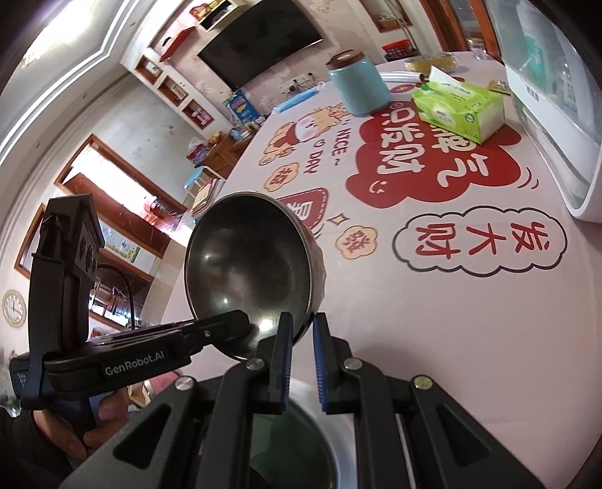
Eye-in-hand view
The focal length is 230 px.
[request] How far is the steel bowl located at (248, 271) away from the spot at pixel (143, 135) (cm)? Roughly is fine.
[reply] Somewhere around 385cm.
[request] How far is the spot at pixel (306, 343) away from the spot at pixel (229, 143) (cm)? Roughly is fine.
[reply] Somewhere around 251cm.
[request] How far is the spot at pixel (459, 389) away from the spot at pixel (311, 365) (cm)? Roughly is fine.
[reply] Somewhere around 16cm.
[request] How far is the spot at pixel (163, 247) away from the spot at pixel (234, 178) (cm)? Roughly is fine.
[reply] Somewhere around 312cm.
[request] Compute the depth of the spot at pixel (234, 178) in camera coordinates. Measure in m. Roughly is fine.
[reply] Approximately 0.62m.
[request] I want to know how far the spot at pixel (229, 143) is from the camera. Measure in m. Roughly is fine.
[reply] Maybe 2.20m.
